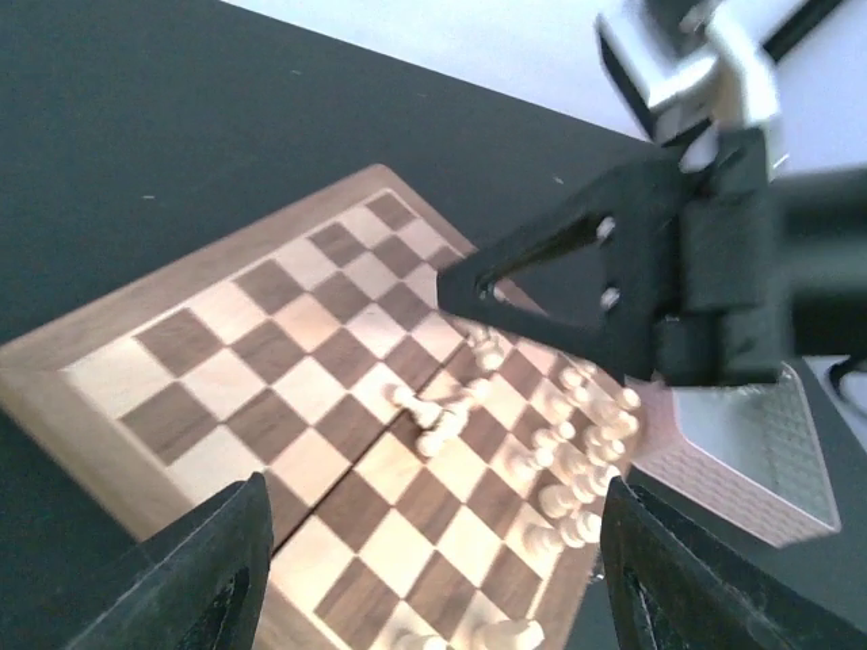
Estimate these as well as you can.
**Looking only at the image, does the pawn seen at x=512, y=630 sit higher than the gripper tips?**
no

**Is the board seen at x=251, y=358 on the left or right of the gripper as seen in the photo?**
left

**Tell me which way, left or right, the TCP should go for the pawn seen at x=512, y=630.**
right

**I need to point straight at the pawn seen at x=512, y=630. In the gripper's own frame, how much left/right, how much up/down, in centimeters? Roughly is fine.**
right 3; down 15

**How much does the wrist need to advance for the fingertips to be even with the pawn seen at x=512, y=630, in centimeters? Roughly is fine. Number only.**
8

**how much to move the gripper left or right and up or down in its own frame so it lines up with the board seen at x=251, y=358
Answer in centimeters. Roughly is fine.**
left 10; down 6

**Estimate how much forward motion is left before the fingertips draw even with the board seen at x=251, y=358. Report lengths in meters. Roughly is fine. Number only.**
0.17

